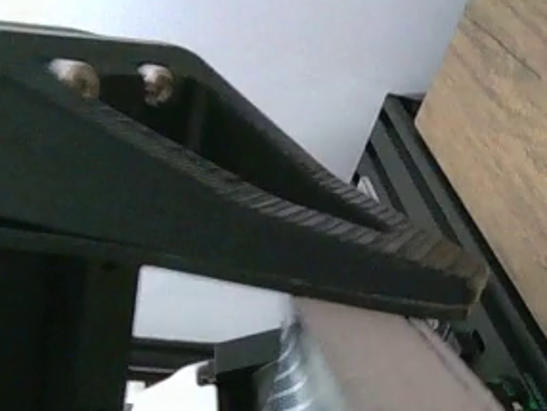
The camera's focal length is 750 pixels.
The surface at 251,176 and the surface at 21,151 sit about 0.044 m from each other.
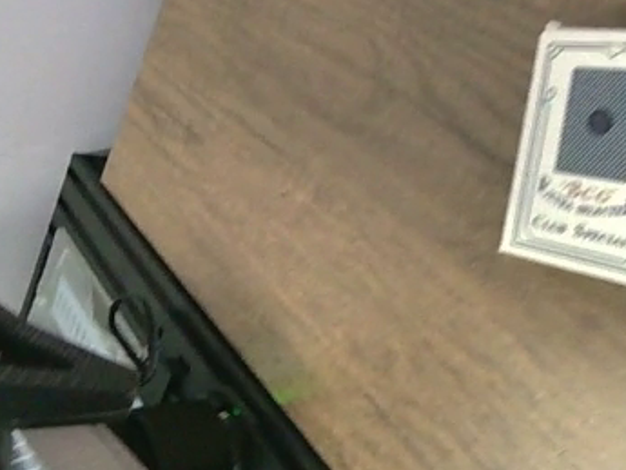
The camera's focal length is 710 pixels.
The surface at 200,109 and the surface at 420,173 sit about 0.193 m from each other.
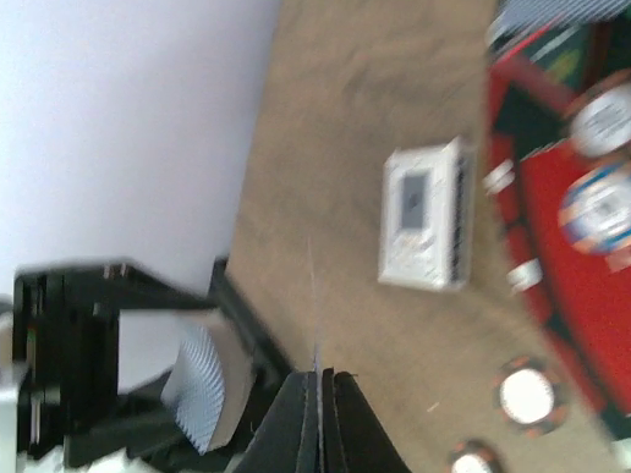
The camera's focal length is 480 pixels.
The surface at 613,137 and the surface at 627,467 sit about 0.148 m from each other.
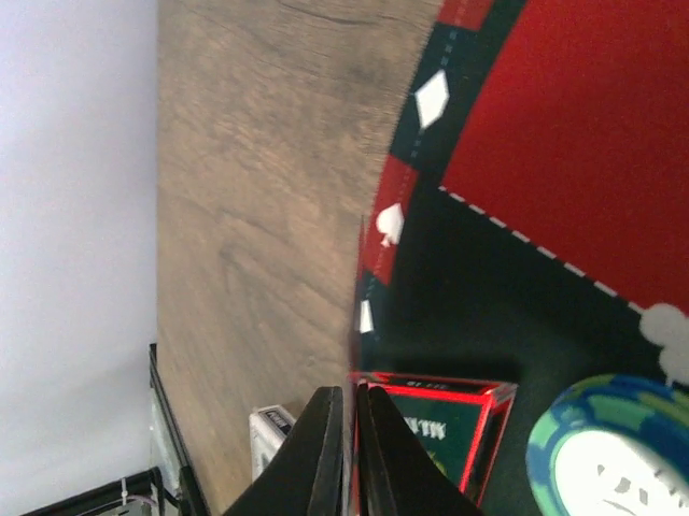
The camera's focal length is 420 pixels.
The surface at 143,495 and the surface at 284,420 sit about 0.614 m from each other.
